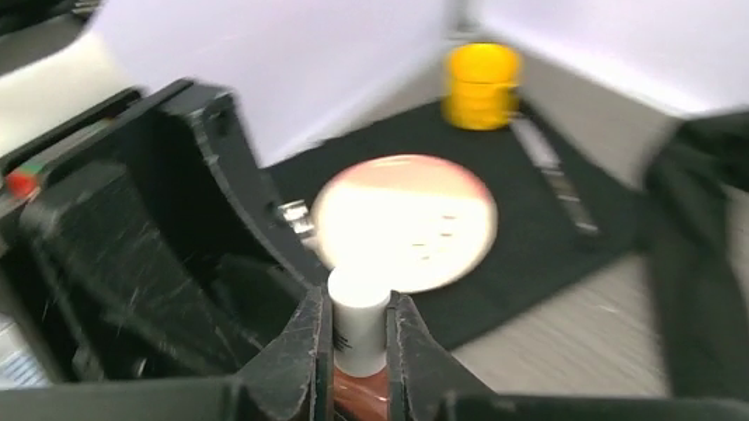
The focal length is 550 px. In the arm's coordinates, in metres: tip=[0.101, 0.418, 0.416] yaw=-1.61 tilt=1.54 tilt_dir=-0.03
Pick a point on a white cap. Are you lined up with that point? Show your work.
White cap: at (359, 292)
Where the gripper would land, going straight down: (364, 309)
Error right in the image ≈ 0.001 m
Error up in the image ≈ -0.007 m (measured parallel to the ground, though from here the point appears above the landing spot)
Image right, in the arm's axes = (cos(yaw), sin(yaw)) = (cos(-1.61), sin(-1.61)) = (-0.039, -0.999)
Image up, in the arm's axes = (-sin(yaw), cos(yaw)) = (0.999, -0.039)
Move = error right × image right + error up × image up = 0.001 × (-0.039, -0.999) + (-0.007) × (0.999, -0.039) = (-0.007, -0.001) m
New position = tip + move = (0.101, 0.418) + (-0.007, -0.001) = (0.094, 0.417) m
Distance to move = √((-0.007)² + (-0.001)²) = 0.007 m
Lined up (within 0.02 m)? 0.007 < 0.02, so yes
